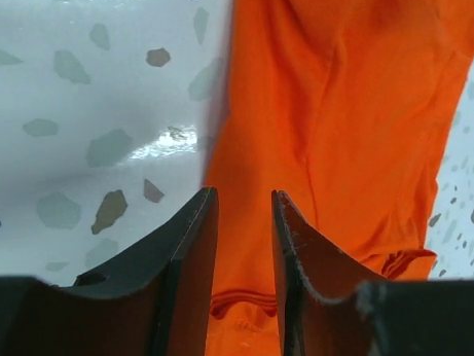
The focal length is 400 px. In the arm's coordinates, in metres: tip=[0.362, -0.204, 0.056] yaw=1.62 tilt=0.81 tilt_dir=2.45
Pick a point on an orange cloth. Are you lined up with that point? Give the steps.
Orange cloth: pixel (360, 26)
Where the gripper would land if lowered vertically: (185, 158)
Offset right in the image ≈ 0.099 m
Offset up in the image ≈ 0.059 m
Image right, in the arm's axes = (cos(yaw), sin(yaw)) = (cos(1.62), sin(1.62)) = (-0.049, 0.999)
Image up, in the arm's axes = (-sin(yaw), cos(yaw)) = (-0.999, -0.049)
Move = offset right × image right + offset up × image up = 0.099 × (-0.049, 0.999) + 0.059 × (-0.999, -0.049) = (-0.064, 0.096) m
Goal = tip + move = (0.362, -0.204) + (-0.064, 0.096) = (0.298, -0.108) m
Distance to move = √((-0.064)² + 0.096²) = 0.115 m
Lined up (within 0.02 m)? 0.115 ≥ 0.02, so no
